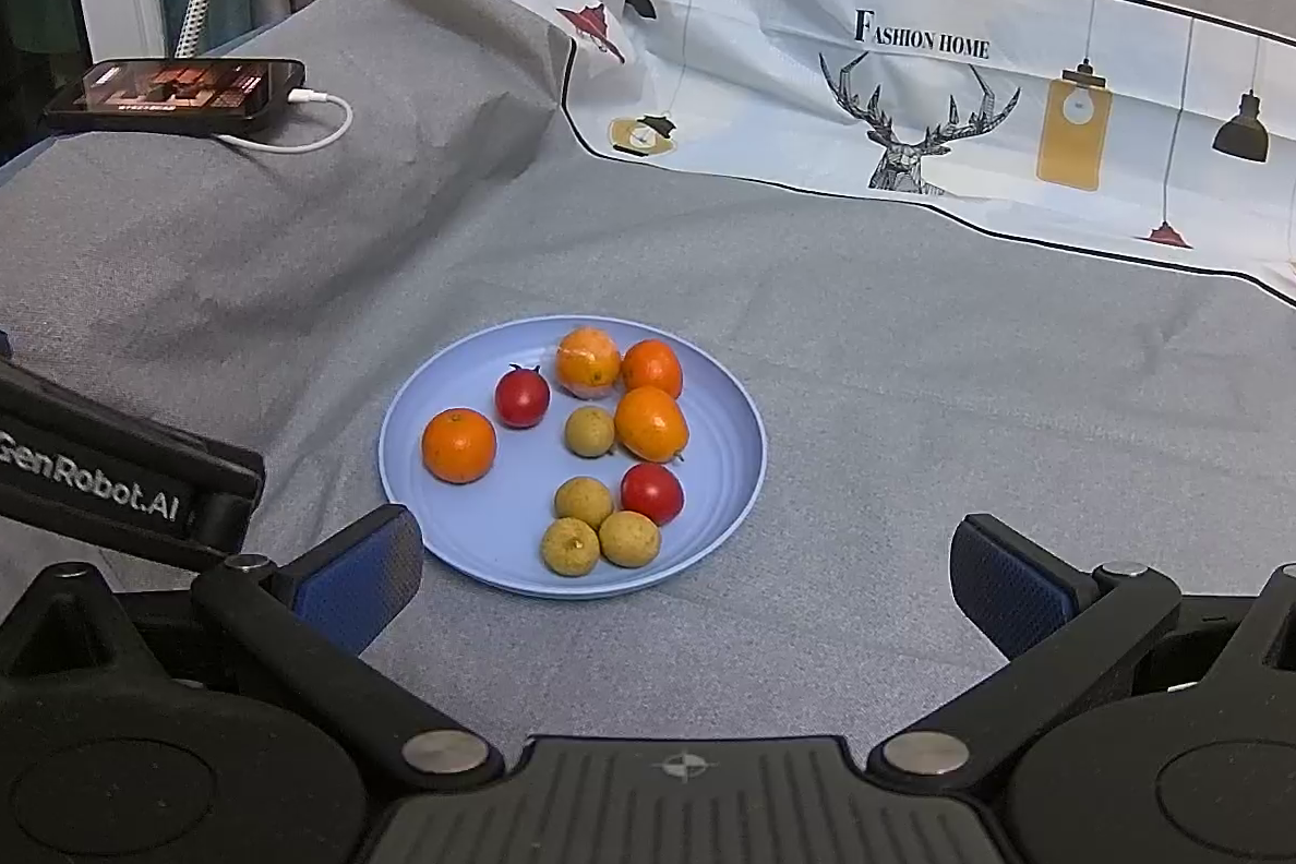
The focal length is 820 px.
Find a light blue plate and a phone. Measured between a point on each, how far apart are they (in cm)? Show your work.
Light blue plate: pixel (729, 455), depth ~ 41.9 cm
Phone: pixel (178, 95), depth ~ 38.5 cm
Gap in the image plane ~ 36.8 cm
Depth gap = 41.9 - 38.5 = 3.4 cm
Distance = sqrt(gap in the image plane**2 + depth gap**2) = sqrt(36.8**2 + 3.4**2) = 37.0 cm
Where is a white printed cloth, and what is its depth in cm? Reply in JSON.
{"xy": [1078, 117], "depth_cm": 66.5}
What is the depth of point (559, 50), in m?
0.60
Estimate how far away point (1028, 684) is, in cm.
6.6
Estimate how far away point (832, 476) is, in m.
0.43
